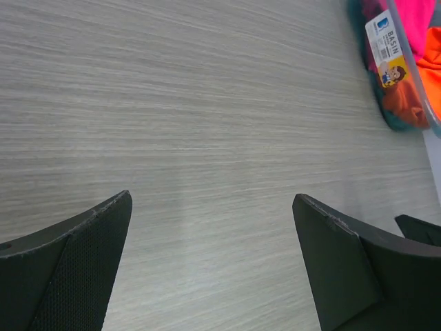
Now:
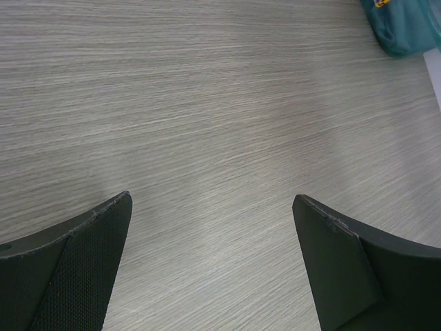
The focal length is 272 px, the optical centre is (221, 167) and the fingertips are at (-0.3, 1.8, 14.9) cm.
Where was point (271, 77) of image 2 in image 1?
[288, 129]
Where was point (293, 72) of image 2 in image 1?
[306, 128]
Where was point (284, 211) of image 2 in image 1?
[284, 244]
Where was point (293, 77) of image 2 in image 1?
[306, 132]
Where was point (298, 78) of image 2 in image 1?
[310, 134]
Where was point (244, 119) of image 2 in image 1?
[260, 160]
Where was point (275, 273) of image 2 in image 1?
[268, 299]
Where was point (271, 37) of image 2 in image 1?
[292, 97]
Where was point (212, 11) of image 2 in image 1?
[248, 70]
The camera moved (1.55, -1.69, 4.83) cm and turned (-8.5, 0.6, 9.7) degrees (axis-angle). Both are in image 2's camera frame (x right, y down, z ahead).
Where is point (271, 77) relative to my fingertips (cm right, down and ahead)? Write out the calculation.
In image 1: (288, 129)
Lens distortion: small
Corrected for the turn = (288, 129) rotated by (8.5, -0.6, -9.7) degrees = (276, 76)
Disparity in x = 276 - 271 = 5 px, too small to triangulate
Depth by eye: about 32.2 cm
Right of the camera = (x - centre x) * depth / focal length = (271 - 221) * 32.2 / 272 = 5.9 cm
Down from the camera = (y - centre y) * depth / focal length = (77 - 167) * 32.2 / 272 = -10.7 cm
Offset = (right, down, depth) - fingertips = (5.9, -10.7, 32.2) - (-0.3, 1.8, 14.9) = (6.2, -12.5, 17.3) cm
Would the fingertips close on that exact spot? no
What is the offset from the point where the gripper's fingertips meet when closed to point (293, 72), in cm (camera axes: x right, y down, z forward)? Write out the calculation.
In image 1: (306, 128)
Lens distortion: small
Corrected for the turn = (306, 128) rotated by (8.5, -0.6, -9.7) degrees = (294, 72)
Disparity in x = 294 - 293 = 1 px, too small to triangulate
Depth by eye: about 34.1 cm
Right of the camera = (x - centre x) * depth / focal length = (293 - 221) * 34.1 / 272 = 9.0 cm
Down from the camera = (y - centre y) * depth / focal length = (72 - 167) * 34.1 / 272 = -11.9 cm
Offset = (right, down, depth) - fingertips = (9.0, -11.9, 34.1) - (-0.3, 1.8, 14.9) = (9.3, -13.7, 19.2) cm
Would the fingertips close on that exact spot? no
